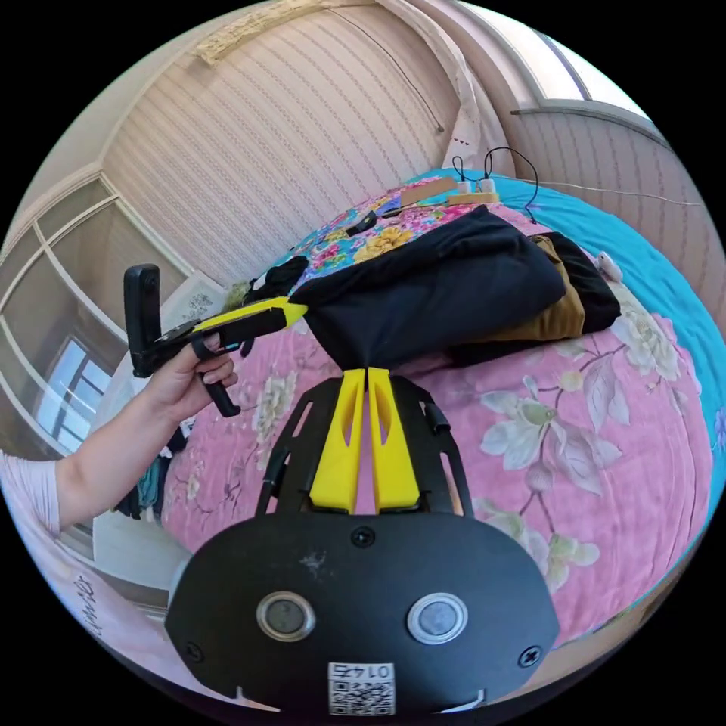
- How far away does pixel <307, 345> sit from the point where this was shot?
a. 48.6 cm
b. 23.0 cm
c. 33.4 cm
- a
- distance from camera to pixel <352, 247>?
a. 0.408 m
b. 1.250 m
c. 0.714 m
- c
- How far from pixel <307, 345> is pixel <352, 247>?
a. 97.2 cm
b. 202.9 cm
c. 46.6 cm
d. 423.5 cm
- c
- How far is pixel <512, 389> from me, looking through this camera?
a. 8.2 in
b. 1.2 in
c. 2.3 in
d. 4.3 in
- a
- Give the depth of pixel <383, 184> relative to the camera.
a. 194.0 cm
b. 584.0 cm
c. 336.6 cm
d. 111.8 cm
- d
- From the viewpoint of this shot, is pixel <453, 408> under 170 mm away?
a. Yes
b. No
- b
